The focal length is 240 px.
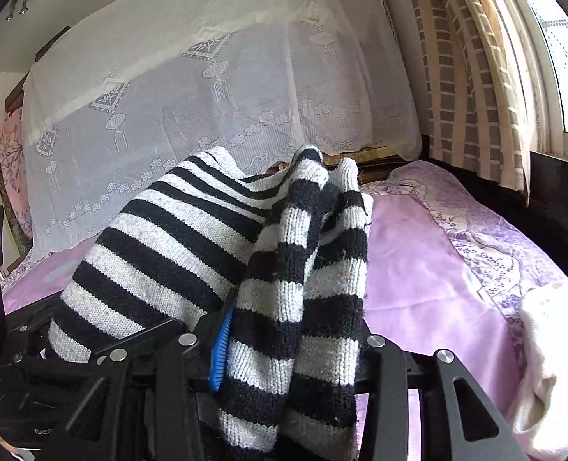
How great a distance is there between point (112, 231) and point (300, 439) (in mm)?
139

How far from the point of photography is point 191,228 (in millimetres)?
136

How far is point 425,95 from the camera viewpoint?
0.638 meters

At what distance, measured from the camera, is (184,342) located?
0.239 ft

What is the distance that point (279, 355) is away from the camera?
0.075 metres

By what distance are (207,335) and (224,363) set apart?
1.2cm

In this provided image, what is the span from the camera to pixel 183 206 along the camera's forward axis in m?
0.143

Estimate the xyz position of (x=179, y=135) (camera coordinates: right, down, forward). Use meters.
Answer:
(-0.380, -0.349, 0.766)

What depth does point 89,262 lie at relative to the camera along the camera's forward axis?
102mm

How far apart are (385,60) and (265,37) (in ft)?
1.457

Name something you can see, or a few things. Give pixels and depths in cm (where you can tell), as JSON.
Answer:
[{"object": "white garment", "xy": [550, 358]}, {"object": "white lace cloth", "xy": [211, 98]}, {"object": "purple sheet", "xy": [437, 273], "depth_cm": 28.6}]

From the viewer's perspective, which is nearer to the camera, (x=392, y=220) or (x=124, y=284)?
(x=124, y=284)

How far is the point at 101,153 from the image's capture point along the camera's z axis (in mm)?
738

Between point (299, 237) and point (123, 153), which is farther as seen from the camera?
point (123, 153)

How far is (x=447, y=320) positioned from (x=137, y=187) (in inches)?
39.73

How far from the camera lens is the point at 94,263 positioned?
0.102 metres

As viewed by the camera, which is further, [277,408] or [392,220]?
[392,220]

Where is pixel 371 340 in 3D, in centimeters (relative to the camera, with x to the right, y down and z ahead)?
(3.1, 4.0, 7.6)
